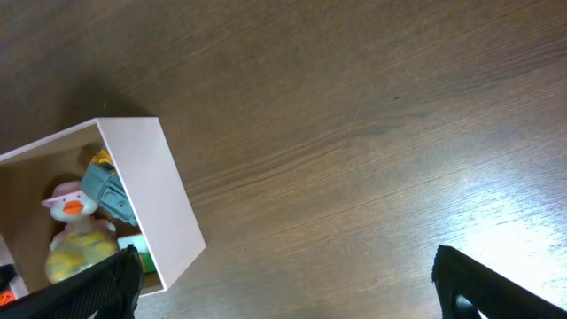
(1) Estimate how much forward motion is left before the fingertips come level with the pink hat at column 67, row 187. Measure in m.
Solution: 0.244
(2) How far laterally do the gripper fingers have to travel to be aligned with the pink hat at column 67, row 187? Measure in m. Use signs: + is right.
Solution: -0.276
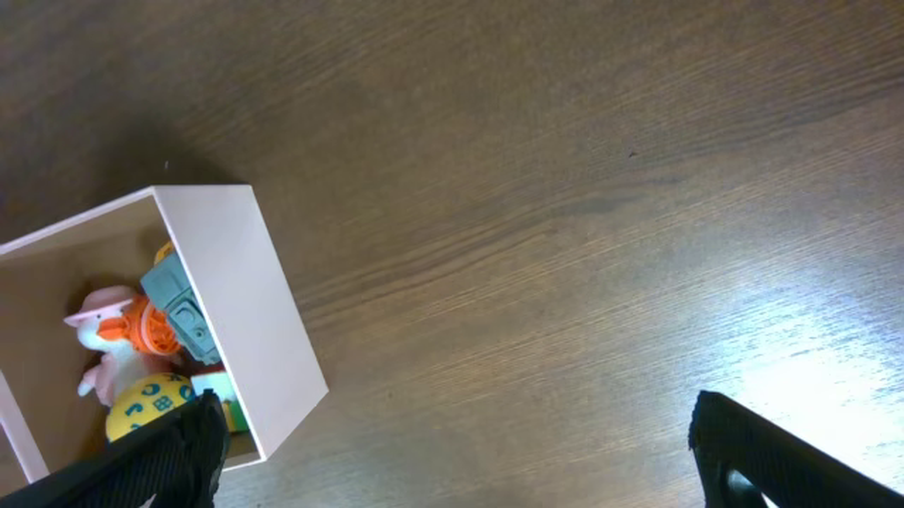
(3) Estimate how much forward motion is left before the fingertips come level with the pink hat at column 108, row 298. Measure in m.
Solution: 0.243
(4) How far laterally do the gripper fingers have to travel to be aligned with the yellow ball at column 161, row 392? Measure in m. Count right as positive.
Solution: -0.212
